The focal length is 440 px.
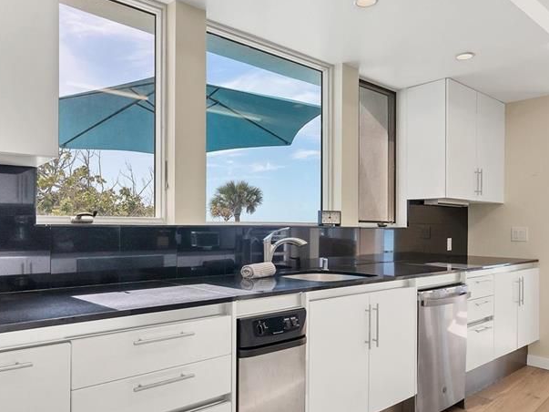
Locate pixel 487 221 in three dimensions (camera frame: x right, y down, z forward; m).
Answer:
(2.05, 0.17, 4.43)

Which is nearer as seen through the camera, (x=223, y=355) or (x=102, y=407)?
(x=102, y=407)

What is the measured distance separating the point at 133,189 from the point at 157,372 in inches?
42.4

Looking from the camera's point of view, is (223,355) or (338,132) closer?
(223,355)

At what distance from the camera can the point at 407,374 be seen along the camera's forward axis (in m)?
2.56

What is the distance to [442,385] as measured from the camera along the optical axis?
2.80 metres

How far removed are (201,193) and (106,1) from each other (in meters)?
1.06

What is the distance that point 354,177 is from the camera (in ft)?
11.1

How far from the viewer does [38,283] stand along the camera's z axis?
5.93ft

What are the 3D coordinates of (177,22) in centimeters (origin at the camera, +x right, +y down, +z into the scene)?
(-51, -94, 234)

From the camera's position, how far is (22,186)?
1.82 meters

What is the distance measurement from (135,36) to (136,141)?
0.55m

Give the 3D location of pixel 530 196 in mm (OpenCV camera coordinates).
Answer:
(2289, -71, 4152)

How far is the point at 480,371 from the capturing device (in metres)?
3.36

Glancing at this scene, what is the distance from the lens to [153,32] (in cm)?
240

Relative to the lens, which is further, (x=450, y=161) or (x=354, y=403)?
(x=450, y=161)

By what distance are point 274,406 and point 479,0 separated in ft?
7.33

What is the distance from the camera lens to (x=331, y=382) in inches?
83.2

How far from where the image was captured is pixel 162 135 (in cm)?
236

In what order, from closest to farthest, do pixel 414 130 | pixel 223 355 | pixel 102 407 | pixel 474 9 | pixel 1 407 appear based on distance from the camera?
pixel 1 407
pixel 102 407
pixel 223 355
pixel 474 9
pixel 414 130

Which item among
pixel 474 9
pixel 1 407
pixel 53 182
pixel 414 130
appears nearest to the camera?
pixel 1 407

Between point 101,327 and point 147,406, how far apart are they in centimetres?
32

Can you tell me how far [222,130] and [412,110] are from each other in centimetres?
193
